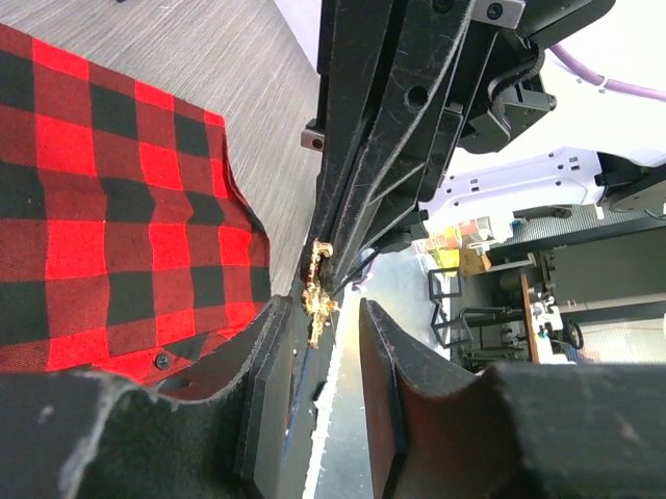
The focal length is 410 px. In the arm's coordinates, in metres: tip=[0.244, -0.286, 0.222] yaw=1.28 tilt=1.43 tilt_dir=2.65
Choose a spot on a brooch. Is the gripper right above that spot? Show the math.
Brooch: pixel (315, 296)
Where the gripper would land: (49, 360)
Offset right in the image: about 0.001 m
Offset up in the image: about 0.003 m
Image right, in the arm's axes = (cos(yaw), sin(yaw)) = (cos(1.28), sin(1.28)) = (0.287, 0.958)
Image up, in the arm's axes = (-sin(yaw), cos(yaw)) = (-0.958, 0.287)
Move = offset right * image right + offset up * image up = 0.001 * (0.287, 0.958) + 0.003 * (-0.958, 0.287) = (-0.003, 0.002) m
Goal = tip + move = (0.244, -0.286) + (-0.003, 0.002) = (0.241, -0.284) m
Distance to move = sqrt((-0.003)^2 + 0.002^2) = 0.004 m
Lined up (within 0.02 m)? 0.004 < 0.02, so yes
